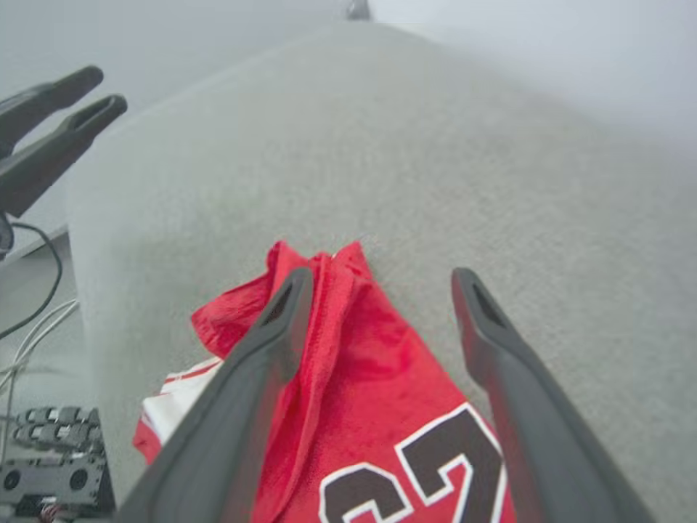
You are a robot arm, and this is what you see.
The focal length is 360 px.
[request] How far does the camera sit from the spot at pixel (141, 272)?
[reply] The depth is 306 mm.
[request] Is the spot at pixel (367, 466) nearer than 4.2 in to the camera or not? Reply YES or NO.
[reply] NO
